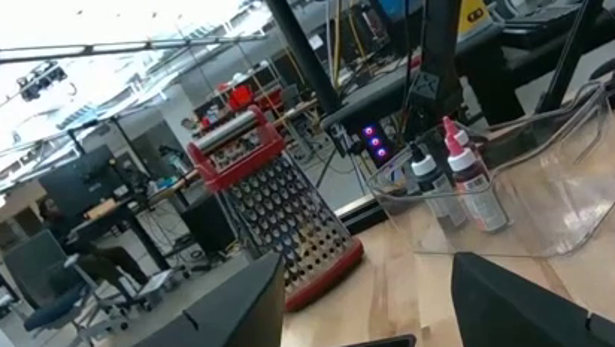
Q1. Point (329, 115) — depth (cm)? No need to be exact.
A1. 126 centimetres.

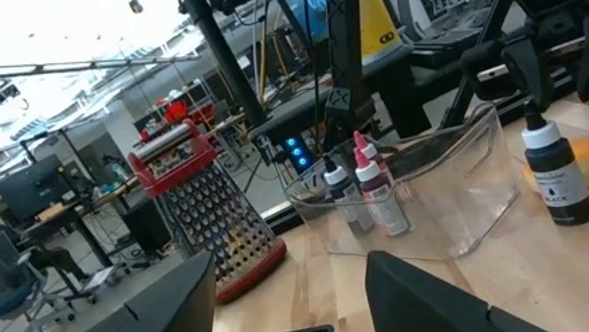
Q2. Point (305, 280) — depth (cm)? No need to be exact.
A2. 57 centimetres.

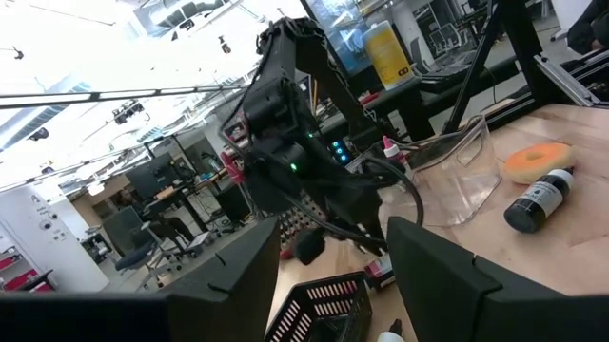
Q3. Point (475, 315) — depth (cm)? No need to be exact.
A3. 6 centimetres.

